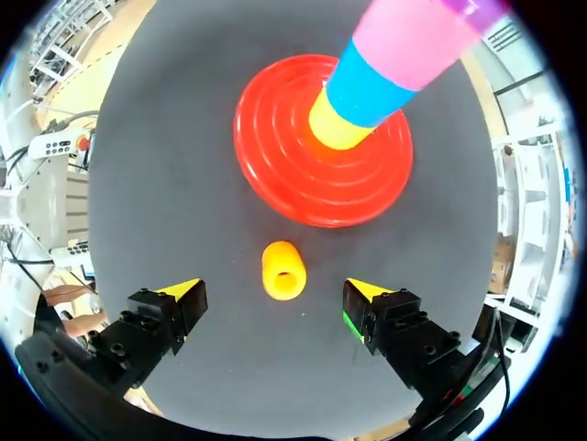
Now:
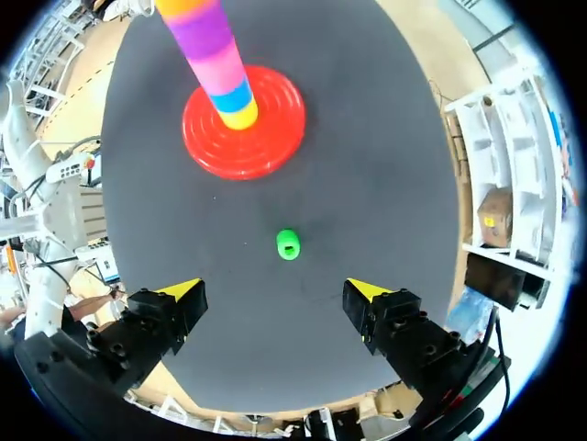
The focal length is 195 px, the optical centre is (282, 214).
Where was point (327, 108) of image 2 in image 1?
[422, 149]
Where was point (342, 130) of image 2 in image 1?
[432, 179]
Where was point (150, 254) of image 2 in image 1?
hidden
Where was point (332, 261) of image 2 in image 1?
hidden
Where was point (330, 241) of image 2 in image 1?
hidden
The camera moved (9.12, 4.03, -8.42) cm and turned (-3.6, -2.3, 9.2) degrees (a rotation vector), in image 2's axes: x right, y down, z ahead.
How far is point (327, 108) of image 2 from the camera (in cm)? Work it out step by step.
Match in image 1: (422, 149)
Lens distortion: too large to triangulate
Depth by eye ≈ 24.9 cm
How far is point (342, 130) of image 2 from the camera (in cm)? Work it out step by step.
Match in image 1: (432, 179)
Lens distortion: too large to triangulate
Depth by eye ≈ 25.3 cm
